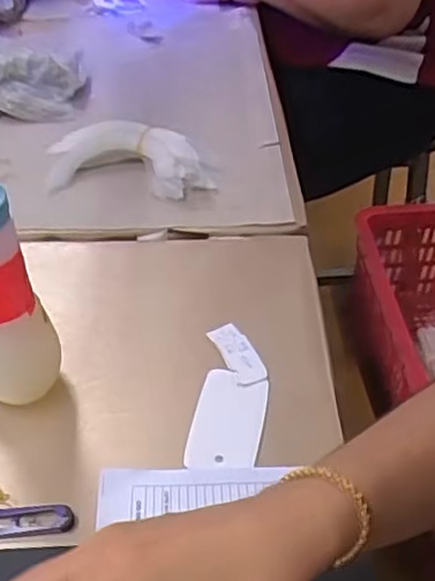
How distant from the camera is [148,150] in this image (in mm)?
765

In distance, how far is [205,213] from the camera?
2.353 ft

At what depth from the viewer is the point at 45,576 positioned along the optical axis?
252 millimetres

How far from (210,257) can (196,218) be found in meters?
0.052

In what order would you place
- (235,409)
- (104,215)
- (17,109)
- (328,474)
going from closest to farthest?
1. (328,474)
2. (235,409)
3. (104,215)
4. (17,109)

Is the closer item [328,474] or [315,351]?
[328,474]

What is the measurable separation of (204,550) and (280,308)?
0.387m

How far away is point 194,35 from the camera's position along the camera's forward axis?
103.1cm

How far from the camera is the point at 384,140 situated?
1170 millimetres

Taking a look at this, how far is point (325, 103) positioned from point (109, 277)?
2.002 ft

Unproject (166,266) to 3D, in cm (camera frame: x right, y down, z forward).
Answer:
(-5.0, -2.3, 66.5)

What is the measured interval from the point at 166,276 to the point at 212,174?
0.526ft

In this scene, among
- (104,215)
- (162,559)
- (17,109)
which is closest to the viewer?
(162,559)

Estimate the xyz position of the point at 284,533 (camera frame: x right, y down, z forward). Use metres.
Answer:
(0.027, 0.096, 0.262)

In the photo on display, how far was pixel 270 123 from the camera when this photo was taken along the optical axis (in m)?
1.074

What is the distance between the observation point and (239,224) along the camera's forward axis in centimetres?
71.0

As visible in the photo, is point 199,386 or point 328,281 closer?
point 199,386

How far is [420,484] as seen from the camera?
1.090 ft

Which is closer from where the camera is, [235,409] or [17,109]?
[235,409]

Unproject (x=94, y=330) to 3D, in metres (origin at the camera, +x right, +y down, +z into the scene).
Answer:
(-0.110, 0.036, 0.592)

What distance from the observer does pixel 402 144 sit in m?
1.201

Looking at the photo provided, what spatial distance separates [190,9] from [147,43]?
12.0 centimetres

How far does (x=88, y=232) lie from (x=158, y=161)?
4.55 inches
